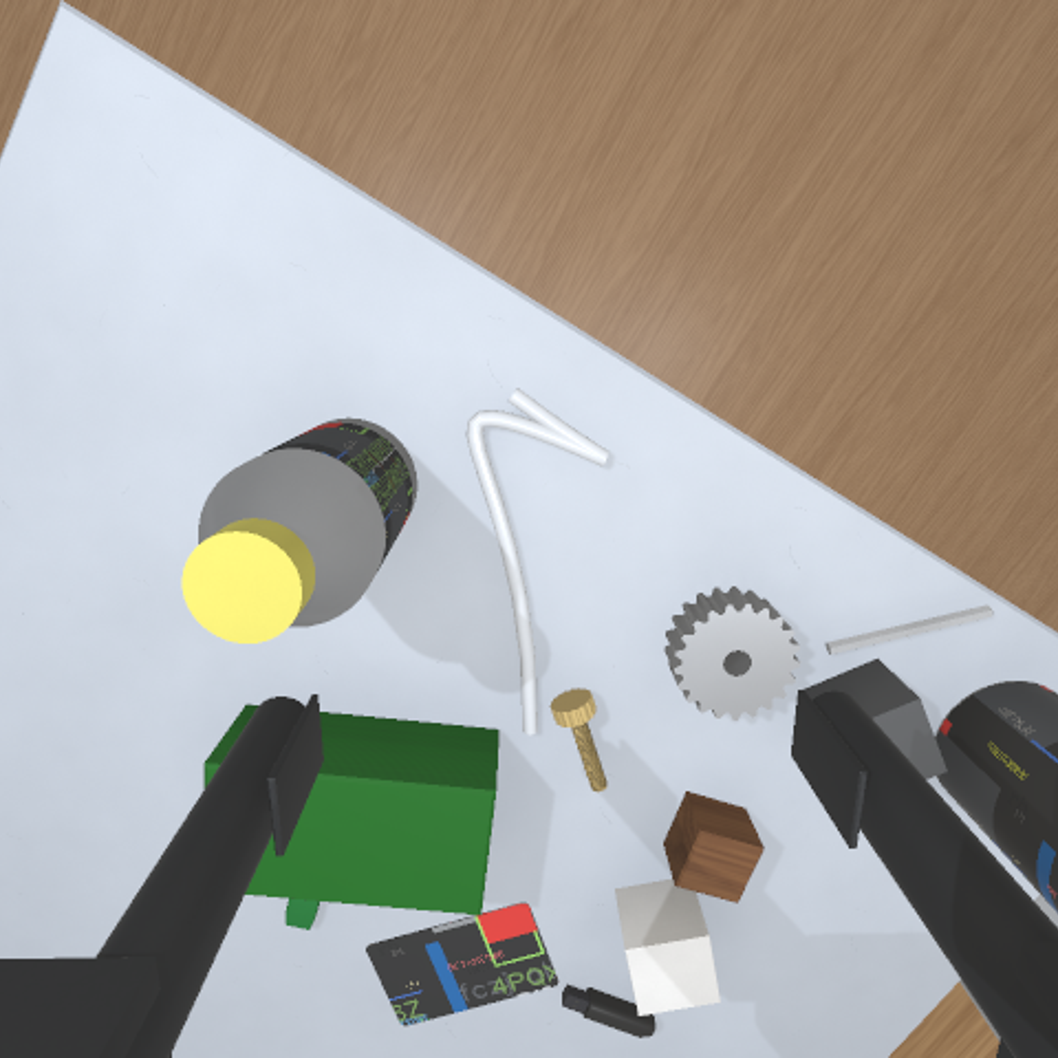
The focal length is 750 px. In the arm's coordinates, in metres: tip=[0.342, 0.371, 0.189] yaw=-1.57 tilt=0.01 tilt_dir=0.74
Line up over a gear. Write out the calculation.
Gear: pixel (724, 633)
Where the gripper would land: (540, 535)
Error right in the image ≈ 0.076 m
Error up in the image ≈ -0.036 m
Image right, in the arm's axes = (cos(yaw), sin(yaw)) = (cos(-1.57), sin(-1.57)) = (0.001, -1.000)
Image up, in the arm's axes = (-sin(yaw), cos(yaw)) = (1.000, 0.001)
Move = error right × image right + error up × image up = 0.076 × (0.001, -1.000) + (-0.036) × (1.000, 0.001) = (-0.036, -0.076) m
Target = tip + move = (0.342, 0.371) + (-0.036, -0.076) = (0.306, 0.295) m
Length of the move = √((-0.036)² + (-0.076)²) = 0.084 m
Lined up before the move (within 0.02 m)? 0.084 ≥ 0.02, so no
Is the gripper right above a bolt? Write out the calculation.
Bolt: pixel (576, 715)
Where the gripper would land: (540, 535)
Error right in the image ≈ 0.016 m
Error up in the image ≈ -0.075 m
Image right, in the arm's axes = (cos(yaw), sin(yaw)) = (cos(-1.57), sin(-1.57)) = (0.001, -1.000)
Image up, in the arm's axes = (-sin(yaw), cos(yaw)) = (1.000, 0.001)
Move = error right × image right + error up × image up = 0.016 × (0.001, -1.000) + (-0.075) × (1.000, 0.001) = (-0.075, -0.016) m
Target = tip + move = (0.342, 0.371) + (-0.075, -0.016) = (0.267, 0.355) m
Length of the move = √((-0.075)² + (-0.016)²) = 0.077 m
Lined up (within 0.02 m)? 0.077 ≥ 0.02, so no
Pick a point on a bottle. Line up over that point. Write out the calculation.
Bottle: pixel (298, 532)
Where the gripper would land: (540, 535)
Error right in the image ≈ -0.069 m
Error up in the image ≈ 0.032 m
Image right, in the arm's axes = (cos(yaw), sin(yaw)) = (cos(-1.57), sin(-1.57)) = (0.001, -1.000)
Image up, in the arm's axes = (-sin(yaw), cos(yaw)) = (1.000, 0.001)
Move = error right × image right + error up × image up = -0.069 × (0.001, -1.000) + 0.032 × (1.000, 0.001) = (0.032, 0.069) m
Target = tip + move = (0.342, 0.371) + (0.032, 0.069) = (0.374, 0.440) m
Length of the move = √(0.032² + 0.069²) = 0.076 m
Lined up before the move (within 0.02 m)? 0.076 ≥ 0.02, so no
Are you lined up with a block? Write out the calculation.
Block: pixel (386, 816)
Where the gripper would land: (540, 535)
Error right in the image ≈ -0.062 m
Error up in the image ≈ -0.103 m
Image right, in the arm's axes = (cos(yaw), sin(yaw)) = (cos(-1.57), sin(-1.57)) = (0.001, -1.000)
Image up, in the arm's axes = (-sin(yaw), cos(yaw)) = (1.000, 0.001)
Move = error right × image right + error up × image up = -0.062 × (0.001, -1.000) + (-0.103) × (1.000, 0.001) = (-0.103, 0.062) m
Target = tip + move = (0.342, 0.371) + (-0.103, 0.062) = (0.239, 0.433) m
Length of the move = √((-0.103)² + 0.062²) = 0.120 m
Lined up (within 0.02 m)? 0.120 ≥ 0.02, so no
